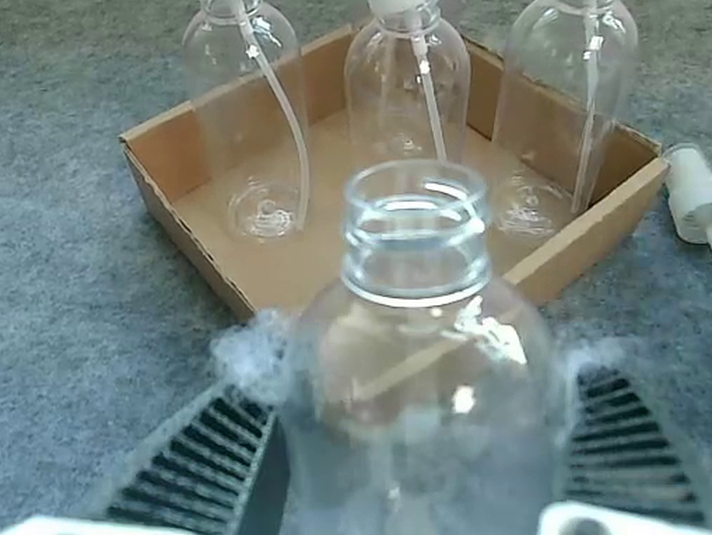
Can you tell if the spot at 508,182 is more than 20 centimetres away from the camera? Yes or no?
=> yes
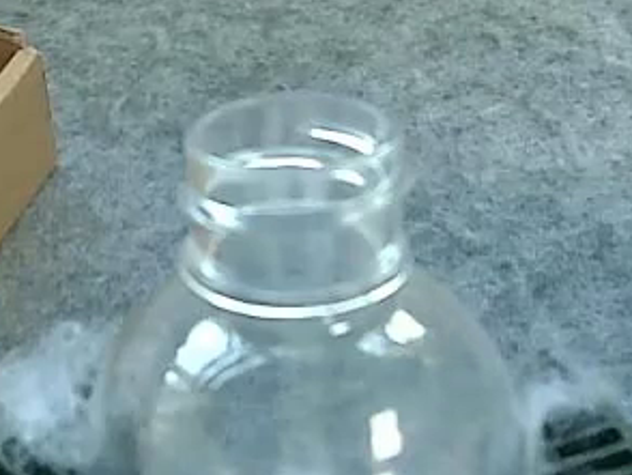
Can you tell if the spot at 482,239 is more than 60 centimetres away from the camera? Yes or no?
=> no
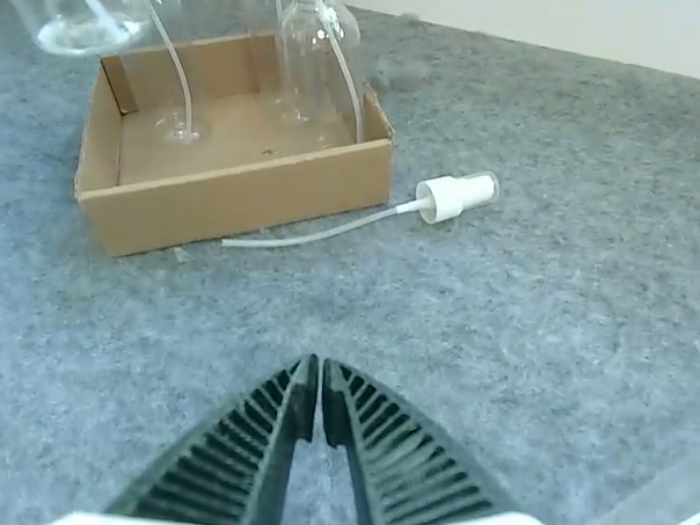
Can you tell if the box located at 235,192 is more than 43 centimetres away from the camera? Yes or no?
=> no
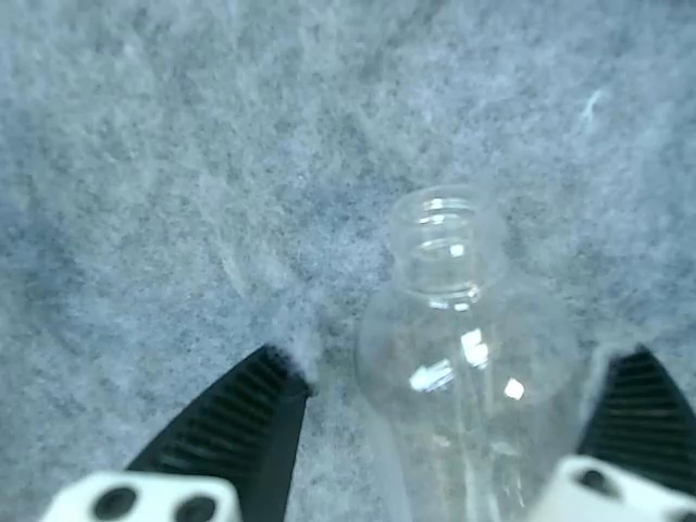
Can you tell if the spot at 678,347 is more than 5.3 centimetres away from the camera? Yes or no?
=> yes
